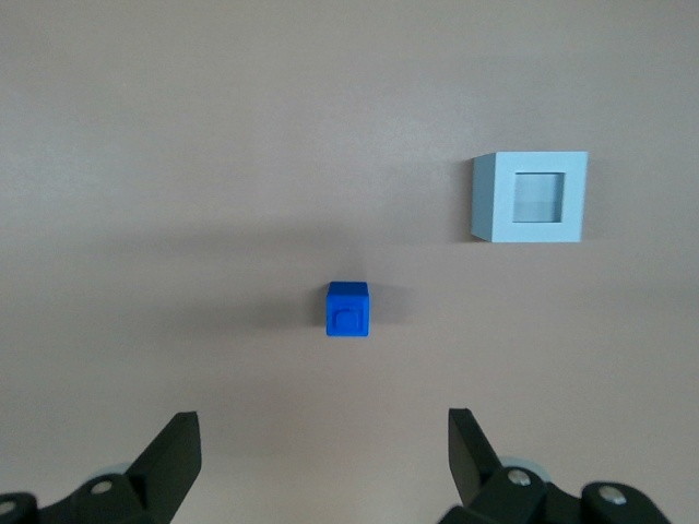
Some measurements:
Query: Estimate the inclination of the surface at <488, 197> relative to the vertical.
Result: 3°
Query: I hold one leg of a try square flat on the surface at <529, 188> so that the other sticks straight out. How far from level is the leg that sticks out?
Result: 87°
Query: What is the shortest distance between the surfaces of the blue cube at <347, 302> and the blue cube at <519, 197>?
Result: 130 millimetres
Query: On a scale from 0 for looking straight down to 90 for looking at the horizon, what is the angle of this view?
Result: 10°
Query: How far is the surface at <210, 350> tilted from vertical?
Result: 90°
